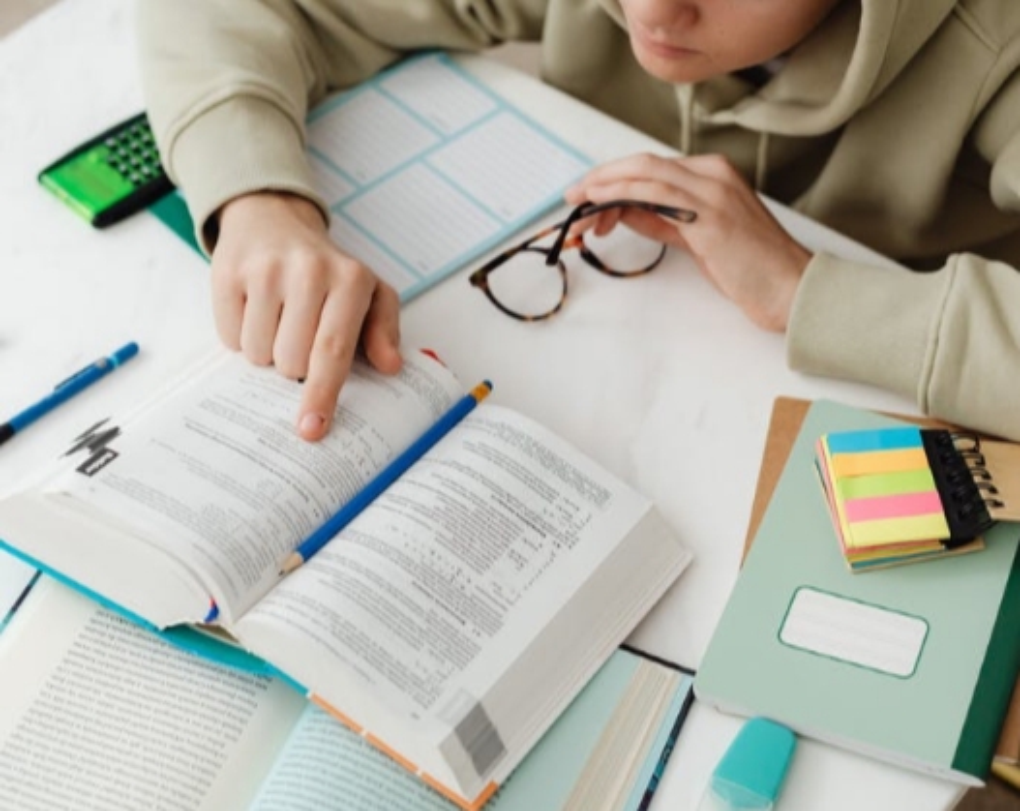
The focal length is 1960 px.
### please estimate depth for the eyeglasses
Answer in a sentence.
The camera is 1.22 m from the eyeglasses.

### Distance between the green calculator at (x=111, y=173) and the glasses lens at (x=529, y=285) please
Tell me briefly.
Around 0.28 m, point to point.

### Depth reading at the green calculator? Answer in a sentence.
I'd say 1.25 m.

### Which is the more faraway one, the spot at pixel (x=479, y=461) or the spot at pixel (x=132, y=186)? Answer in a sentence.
That would be the spot at pixel (x=132, y=186).

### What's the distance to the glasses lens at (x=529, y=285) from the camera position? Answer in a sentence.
It's 1.21 m away.

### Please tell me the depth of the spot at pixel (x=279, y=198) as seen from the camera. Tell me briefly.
Around 1.20 m.

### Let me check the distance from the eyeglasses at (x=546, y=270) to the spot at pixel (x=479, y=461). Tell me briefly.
About 0.19 m apart.

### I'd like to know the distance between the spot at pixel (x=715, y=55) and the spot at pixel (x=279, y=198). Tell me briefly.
~0.28 m

